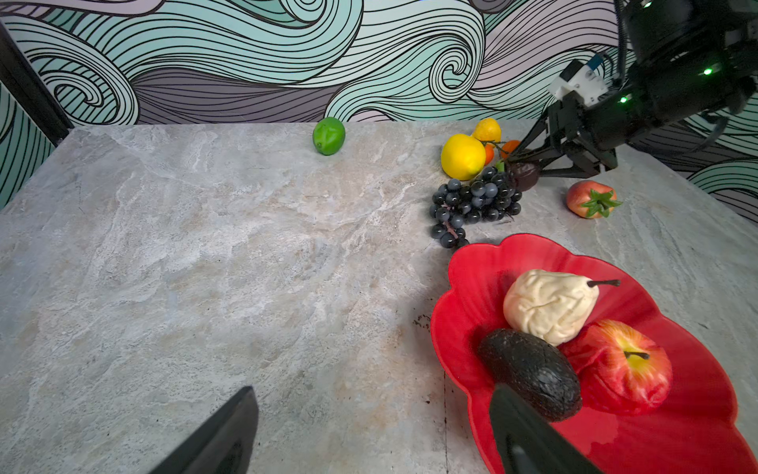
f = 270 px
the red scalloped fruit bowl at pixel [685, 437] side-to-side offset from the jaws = right: 25.7cm
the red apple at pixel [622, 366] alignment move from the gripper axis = right: 19.6cm, then down: 8.8cm
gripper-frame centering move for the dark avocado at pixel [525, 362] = right: 12.6cm, then down: 9.6cm
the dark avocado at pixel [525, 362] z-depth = 22.0cm
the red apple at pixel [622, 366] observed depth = 20.9cm
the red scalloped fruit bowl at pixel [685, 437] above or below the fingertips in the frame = below
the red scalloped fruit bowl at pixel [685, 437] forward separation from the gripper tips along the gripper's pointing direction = 6.4cm
